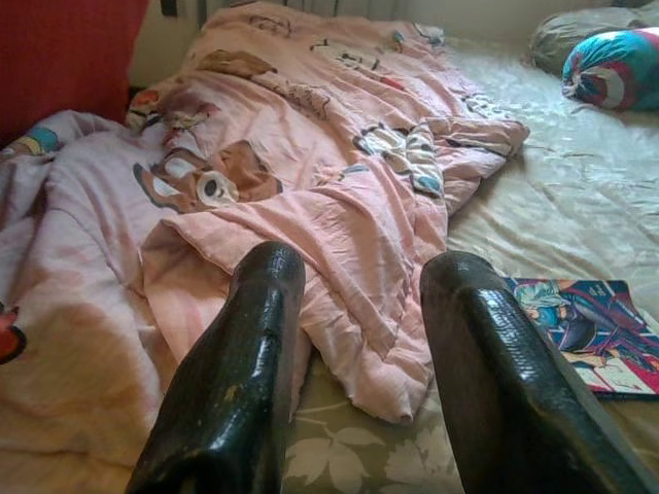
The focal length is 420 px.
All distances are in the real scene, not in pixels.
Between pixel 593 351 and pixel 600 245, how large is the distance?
186 mm

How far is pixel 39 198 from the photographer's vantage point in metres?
0.273

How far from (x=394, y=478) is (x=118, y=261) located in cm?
21.9

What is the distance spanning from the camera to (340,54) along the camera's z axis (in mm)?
773

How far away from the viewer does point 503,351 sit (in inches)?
2.44

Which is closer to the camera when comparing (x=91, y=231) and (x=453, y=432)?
(x=453, y=432)

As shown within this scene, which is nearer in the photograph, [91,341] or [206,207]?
[91,341]

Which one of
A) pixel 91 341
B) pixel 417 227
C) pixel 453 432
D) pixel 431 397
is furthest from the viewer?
pixel 417 227

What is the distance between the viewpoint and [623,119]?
31.32 inches

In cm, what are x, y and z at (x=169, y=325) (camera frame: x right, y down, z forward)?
(-9.1, 4.4, 23.2)

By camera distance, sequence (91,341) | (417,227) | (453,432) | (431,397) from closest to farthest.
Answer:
(453,432)
(91,341)
(431,397)
(417,227)

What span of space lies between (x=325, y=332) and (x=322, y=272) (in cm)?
4.1

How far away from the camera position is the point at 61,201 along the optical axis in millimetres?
261

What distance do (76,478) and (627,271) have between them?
48.6 cm

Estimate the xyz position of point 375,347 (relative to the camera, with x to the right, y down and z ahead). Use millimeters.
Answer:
(29, 66, 274)

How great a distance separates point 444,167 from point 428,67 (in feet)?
1.497

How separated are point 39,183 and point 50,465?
18.1 cm

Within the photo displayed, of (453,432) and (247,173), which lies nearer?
(453,432)

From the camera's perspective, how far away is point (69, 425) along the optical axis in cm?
19.8

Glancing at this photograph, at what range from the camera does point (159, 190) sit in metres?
0.341

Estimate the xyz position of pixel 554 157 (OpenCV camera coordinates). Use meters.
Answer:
(0.331, -0.133, 0.613)

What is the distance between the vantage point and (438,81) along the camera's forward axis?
2.423 ft

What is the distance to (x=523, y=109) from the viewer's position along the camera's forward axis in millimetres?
755
